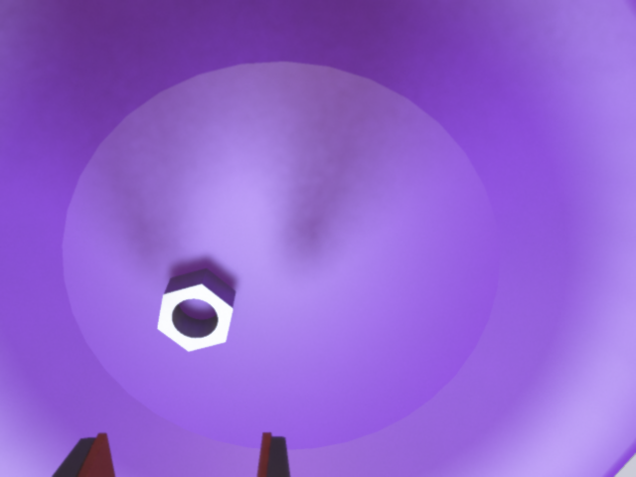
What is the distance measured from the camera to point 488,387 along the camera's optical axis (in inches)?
6.44

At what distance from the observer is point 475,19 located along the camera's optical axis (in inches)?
4.72

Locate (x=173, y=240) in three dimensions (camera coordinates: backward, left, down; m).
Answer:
(-0.148, 0.034, 0.001)

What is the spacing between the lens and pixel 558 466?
0.160 meters

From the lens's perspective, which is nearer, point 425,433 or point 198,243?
point 198,243

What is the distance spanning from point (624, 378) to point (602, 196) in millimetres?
45

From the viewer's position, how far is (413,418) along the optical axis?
6.73 inches

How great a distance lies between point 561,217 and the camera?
141 millimetres

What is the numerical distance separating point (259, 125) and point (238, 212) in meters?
0.021

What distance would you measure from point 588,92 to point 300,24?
0.190 feet

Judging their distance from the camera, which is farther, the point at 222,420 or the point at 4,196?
the point at 222,420

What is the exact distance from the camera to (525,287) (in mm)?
152

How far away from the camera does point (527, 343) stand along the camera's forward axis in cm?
15.7

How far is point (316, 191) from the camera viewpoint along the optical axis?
0.144 metres

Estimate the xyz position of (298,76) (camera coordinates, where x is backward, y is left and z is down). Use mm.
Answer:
(-133, 4, -34)

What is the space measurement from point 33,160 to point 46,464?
0.258 feet

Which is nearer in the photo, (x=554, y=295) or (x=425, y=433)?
(x=554, y=295)

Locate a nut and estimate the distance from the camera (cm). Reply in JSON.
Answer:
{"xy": [188, 325], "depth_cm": 15.3}

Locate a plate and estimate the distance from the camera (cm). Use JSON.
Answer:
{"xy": [339, 230], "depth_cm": 14.8}
